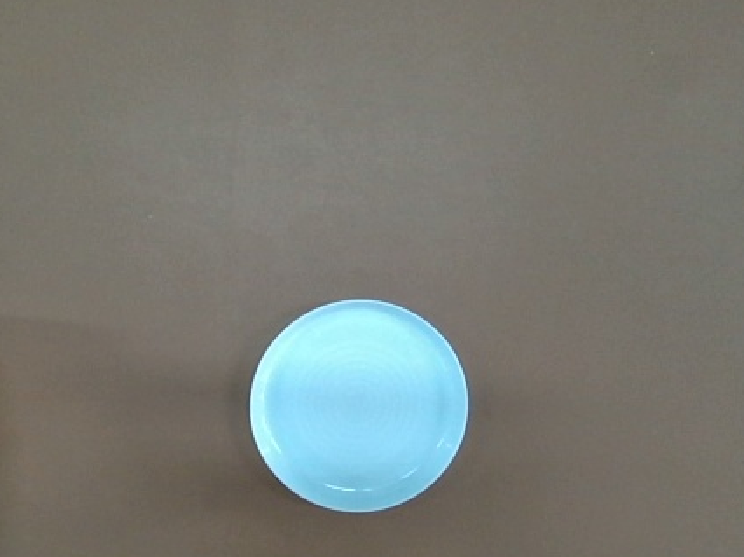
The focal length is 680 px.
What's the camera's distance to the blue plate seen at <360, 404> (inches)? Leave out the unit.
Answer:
23.1
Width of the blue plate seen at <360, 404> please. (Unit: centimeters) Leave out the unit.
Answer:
18.5
